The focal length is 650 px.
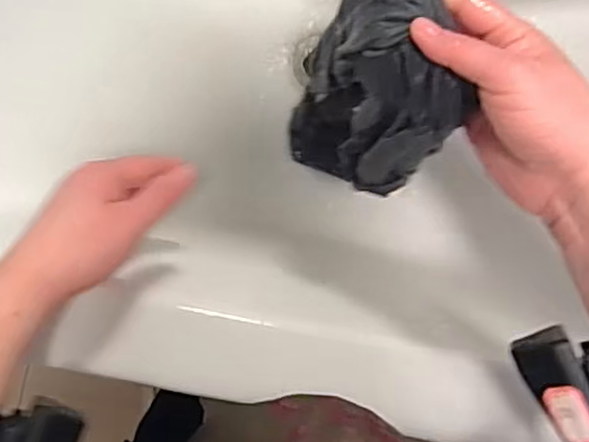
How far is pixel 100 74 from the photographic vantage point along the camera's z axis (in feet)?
1.858

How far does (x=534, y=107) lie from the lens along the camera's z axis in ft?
1.064

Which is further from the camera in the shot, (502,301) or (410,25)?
(502,301)

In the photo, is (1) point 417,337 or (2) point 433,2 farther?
(1) point 417,337

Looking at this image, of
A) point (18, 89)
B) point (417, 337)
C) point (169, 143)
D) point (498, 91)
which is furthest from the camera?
point (169, 143)

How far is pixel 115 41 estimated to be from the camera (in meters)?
0.570

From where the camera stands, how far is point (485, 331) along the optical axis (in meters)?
0.488

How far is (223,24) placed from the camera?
615mm

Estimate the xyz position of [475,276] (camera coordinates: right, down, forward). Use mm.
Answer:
(141, 40, 558)

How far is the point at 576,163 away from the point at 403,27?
107 millimetres

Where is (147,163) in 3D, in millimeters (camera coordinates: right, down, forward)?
(-93, -37, 400)

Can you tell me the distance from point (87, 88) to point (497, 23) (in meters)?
0.357

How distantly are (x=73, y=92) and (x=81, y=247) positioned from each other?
24.6cm

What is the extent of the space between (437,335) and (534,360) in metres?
0.108

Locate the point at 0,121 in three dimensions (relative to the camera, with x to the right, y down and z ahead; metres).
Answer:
(-0.236, -0.079, 0.494)

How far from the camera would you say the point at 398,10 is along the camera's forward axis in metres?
0.353

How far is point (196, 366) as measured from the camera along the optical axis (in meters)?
0.424

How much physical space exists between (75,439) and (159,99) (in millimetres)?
336

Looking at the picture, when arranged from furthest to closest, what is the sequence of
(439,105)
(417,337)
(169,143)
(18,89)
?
(169,143), (18,89), (417,337), (439,105)

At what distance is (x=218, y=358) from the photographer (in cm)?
42.6

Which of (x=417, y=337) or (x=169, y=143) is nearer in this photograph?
(x=417, y=337)

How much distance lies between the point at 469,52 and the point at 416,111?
48 millimetres

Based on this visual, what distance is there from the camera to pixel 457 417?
1.406 feet
